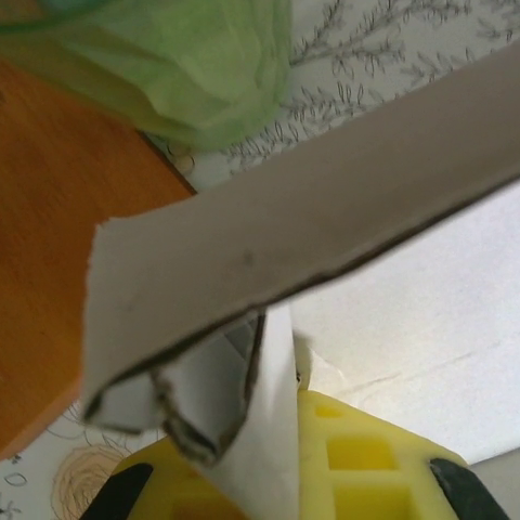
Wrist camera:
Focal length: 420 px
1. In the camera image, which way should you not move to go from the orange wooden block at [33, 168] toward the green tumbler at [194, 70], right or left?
Left
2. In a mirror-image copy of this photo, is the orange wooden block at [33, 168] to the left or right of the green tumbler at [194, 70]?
Right
